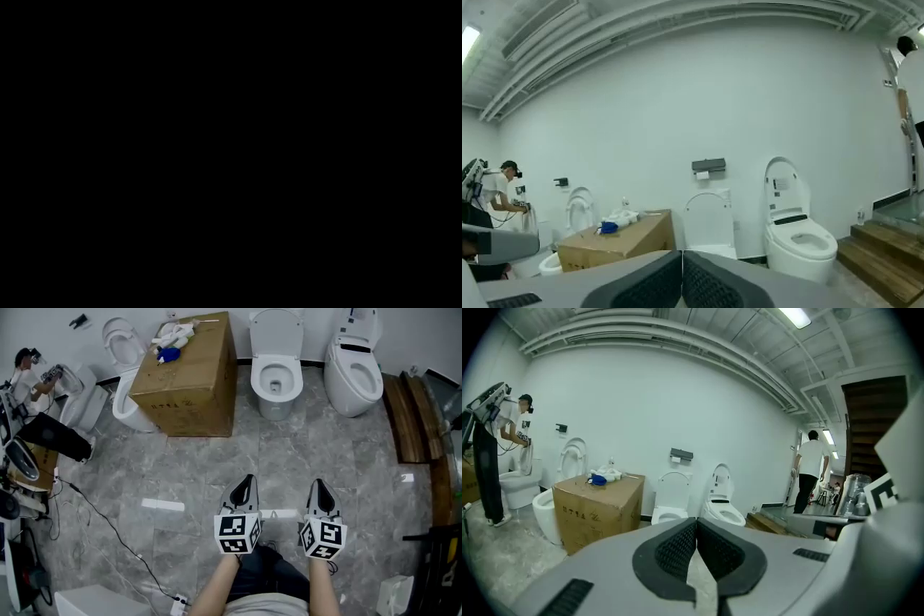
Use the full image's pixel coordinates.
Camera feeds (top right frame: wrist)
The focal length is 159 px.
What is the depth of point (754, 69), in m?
1.29
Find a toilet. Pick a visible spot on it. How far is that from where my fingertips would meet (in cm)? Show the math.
Where the fingertips would meet: pixel (673, 248), depth ≈ 10.7 cm
Toilet: pixel (708, 224), depth ≈ 112.4 cm
Ahead = object depth - fingertip depth = 112.4 - 10.7 = 101.7 cm
Right of the fingertips ≈ 19.0 cm
Down from the fingertips ≈ 32.0 cm
Total distance = √(ahead² + right² + down²) = √(101.7² + 19.0² + 32.0²) = 108.3 cm
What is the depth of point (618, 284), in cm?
5.7
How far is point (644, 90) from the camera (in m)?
1.48
